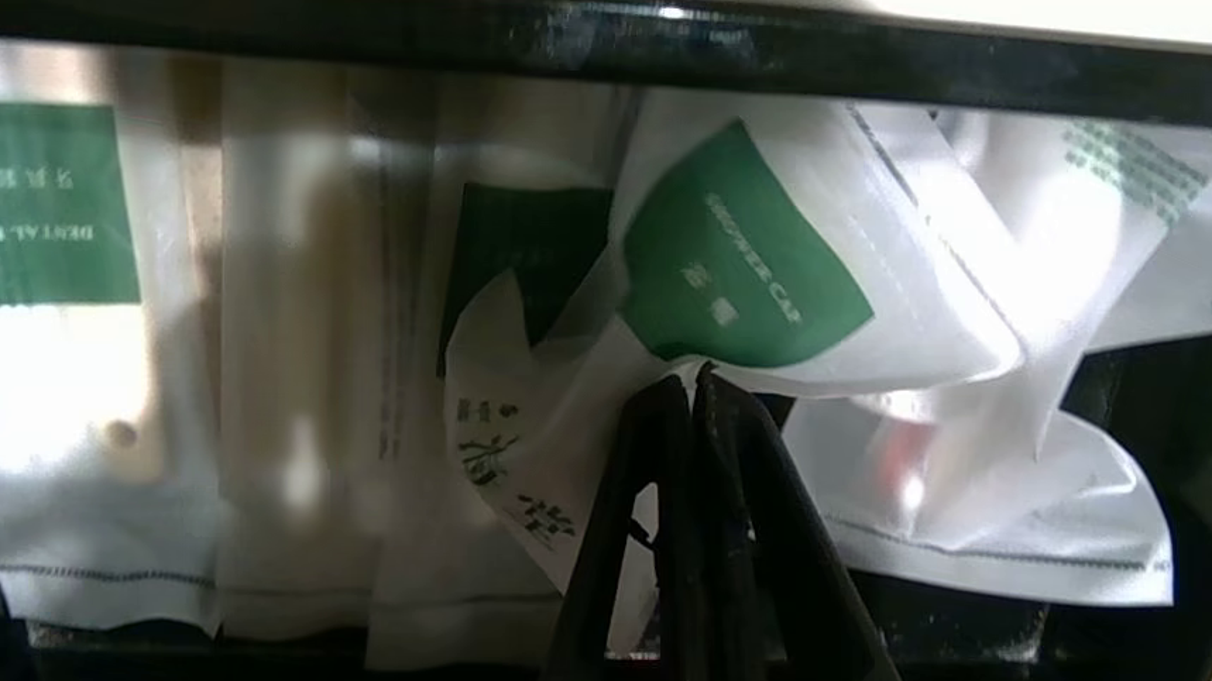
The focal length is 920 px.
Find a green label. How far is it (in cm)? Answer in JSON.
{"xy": [744, 292], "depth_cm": 11.9}
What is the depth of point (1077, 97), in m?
0.092
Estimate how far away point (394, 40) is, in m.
0.085
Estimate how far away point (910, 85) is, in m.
0.090
